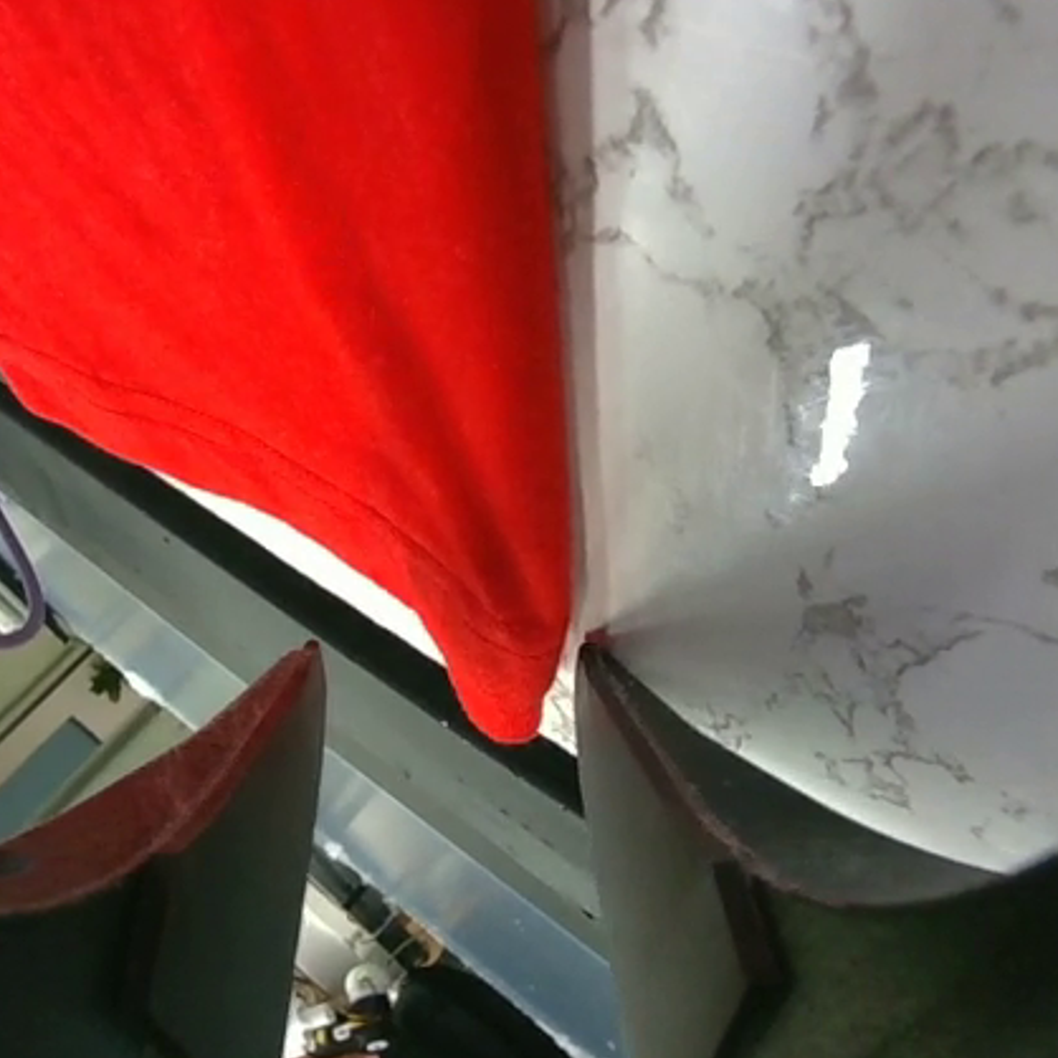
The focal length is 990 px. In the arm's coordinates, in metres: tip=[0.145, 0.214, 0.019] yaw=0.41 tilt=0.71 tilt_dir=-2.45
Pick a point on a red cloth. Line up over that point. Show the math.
Red cloth: at (206, 173)
Going straight down, the gripper lands at: (461, 657)
Offset right in the image ≈ -0.040 m
Offset up in the image ≈ 0.065 m
Image right, in the arm's axes = (cos(yaw), sin(yaw)) = (cos(0.41), sin(0.41)) = (0.917, 0.399)
Image up, in the arm's axes = (-sin(yaw), cos(yaw)) = (-0.399, 0.917)
Move = offset right × image right + offset up × image up = -0.040 × (0.917, 0.399) + 0.065 × (-0.399, 0.917) = (-0.063, 0.044) m
Target = tip + move = (0.145, 0.214) + (-0.063, 0.044) = (0.082, 0.258) m
Length of the move = √((-0.063)² + 0.044²) = 0.077 m
Already lined up (within 0.02 m)? 0.077 ≥ 0.02, so no
